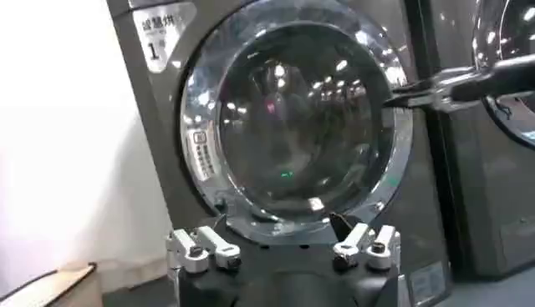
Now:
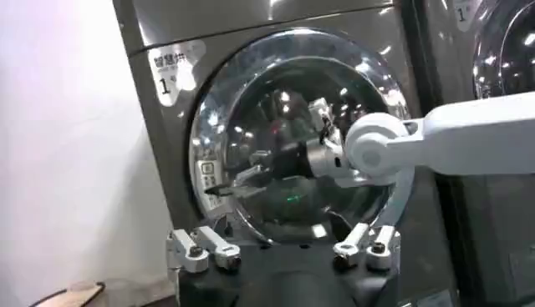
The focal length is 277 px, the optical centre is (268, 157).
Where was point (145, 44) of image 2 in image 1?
[131, 5]
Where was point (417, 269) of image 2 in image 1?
[411, 243]
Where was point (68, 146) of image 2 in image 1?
[55, 124]
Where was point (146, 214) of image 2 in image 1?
[138, 194]
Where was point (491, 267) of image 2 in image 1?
[483, 241]
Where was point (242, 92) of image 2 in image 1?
[235, 58]
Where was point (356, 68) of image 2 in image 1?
[354, 36]
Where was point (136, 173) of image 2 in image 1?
[127, 152]
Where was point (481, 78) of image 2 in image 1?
[480, 54]
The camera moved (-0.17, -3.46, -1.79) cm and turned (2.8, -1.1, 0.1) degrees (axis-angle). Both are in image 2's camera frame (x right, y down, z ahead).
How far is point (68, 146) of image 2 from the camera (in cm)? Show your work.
Same point in image 1: (55, 124)
Lens distortion: small
Without the rotation = (55, 124) rotated by (-2.8, 1.1, -0.1) degrees = (64, 138)
Shift in y = 138 - 146 = -8 px, too small to triangulate
Depth by eye ≈ 117.5 cm
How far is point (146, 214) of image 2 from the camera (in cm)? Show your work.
Same point in image 1: (138, 194)
Lens distortion: small
Without the rotation = (138, 194) rotated by (-2.8, 1.1, -0.1) degrees = (144, 208)
Shift in y = 208 - 214 = -6 px, too small to triangulate
Depth by eye ≈ 124.1 cm
